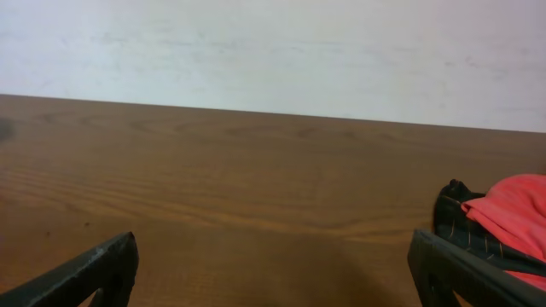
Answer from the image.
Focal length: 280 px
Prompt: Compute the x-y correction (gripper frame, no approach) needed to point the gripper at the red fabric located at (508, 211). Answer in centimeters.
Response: Right: 27.9 centimeters; down: 12.6 centimeters

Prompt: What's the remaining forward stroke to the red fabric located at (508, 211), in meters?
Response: 0.194 meters

